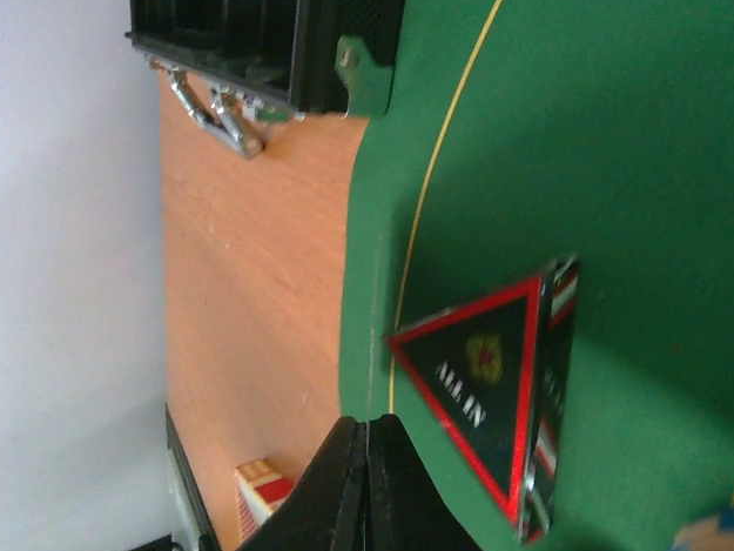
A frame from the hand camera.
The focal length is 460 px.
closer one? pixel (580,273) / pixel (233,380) pixel (580,273)
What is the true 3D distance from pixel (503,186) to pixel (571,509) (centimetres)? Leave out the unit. 7.8
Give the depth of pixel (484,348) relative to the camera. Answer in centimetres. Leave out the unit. 11.1
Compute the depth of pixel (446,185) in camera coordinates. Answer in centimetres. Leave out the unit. 12.9
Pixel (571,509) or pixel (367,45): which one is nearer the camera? pixel (571,509)
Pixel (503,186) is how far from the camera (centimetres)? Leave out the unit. 11.3
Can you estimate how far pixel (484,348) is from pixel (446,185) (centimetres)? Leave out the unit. 4.7
